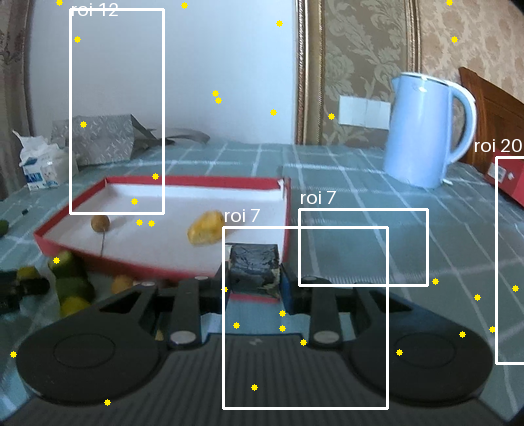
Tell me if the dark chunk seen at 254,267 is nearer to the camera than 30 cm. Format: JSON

{"estimate": true}

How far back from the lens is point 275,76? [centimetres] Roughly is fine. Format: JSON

{"estimate_cm": 70}

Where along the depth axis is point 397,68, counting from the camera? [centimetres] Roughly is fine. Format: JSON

{"estimate_cm": 57}

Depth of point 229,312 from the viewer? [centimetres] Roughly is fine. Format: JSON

{"estimate_cm": 19}

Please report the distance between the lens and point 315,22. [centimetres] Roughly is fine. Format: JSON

{"estimate_cm": 53}

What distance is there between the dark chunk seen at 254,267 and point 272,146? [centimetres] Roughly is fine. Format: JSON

{"estimate_cm": 54}

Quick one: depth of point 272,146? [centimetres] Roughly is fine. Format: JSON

{"estimate_cm": 62}

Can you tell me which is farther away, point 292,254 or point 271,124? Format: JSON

{"estimate": "point 271,124"}

